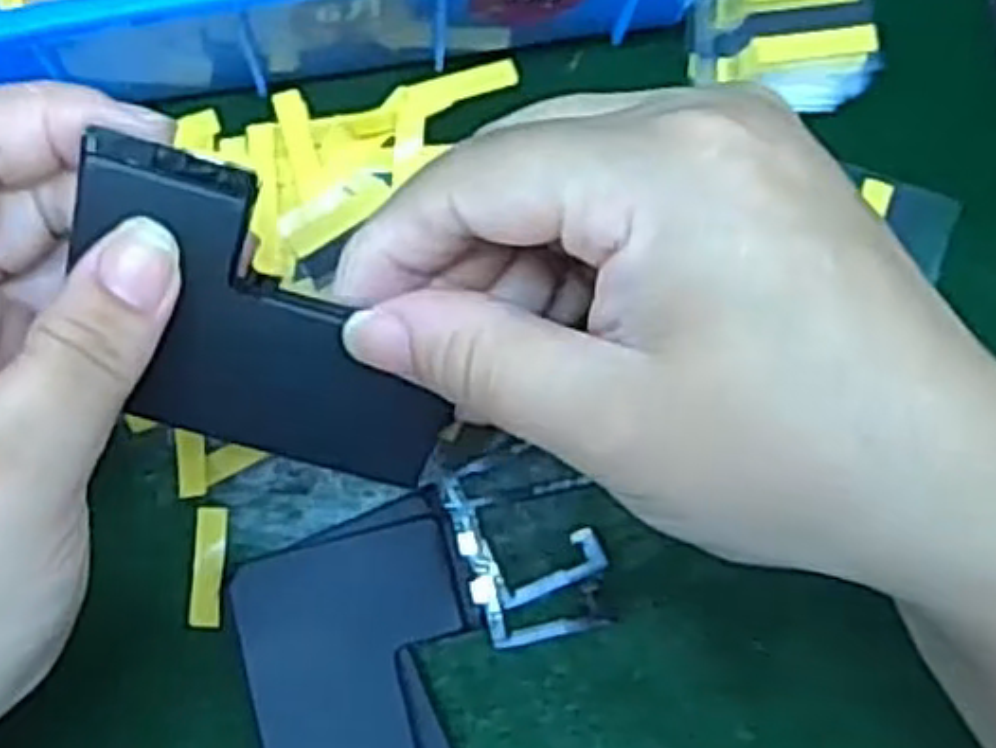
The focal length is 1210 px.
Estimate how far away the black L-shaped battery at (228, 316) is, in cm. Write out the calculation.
Edge pixels: (89, 131), (417, 486)
Actual size ≈ 9.0 cm
Size in the image = sqrt((417 - 89)^2 + (486 - 131)^2) = 483 px
Depth = focal length * actual size / size in the image = 1210 * 9.0 / 483 = 22.5 cm
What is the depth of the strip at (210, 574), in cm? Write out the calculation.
Edge pixels: (213, 503), (203, 630)
Actual size ≈ 3.2 cm
Size in the image = sqrt((213 - 203)^2 + (630 - 503)^2) = 127 px
Depth = focal length * actual size / size in the image = 1210 * 3.2 / 127 = 30.5 cm
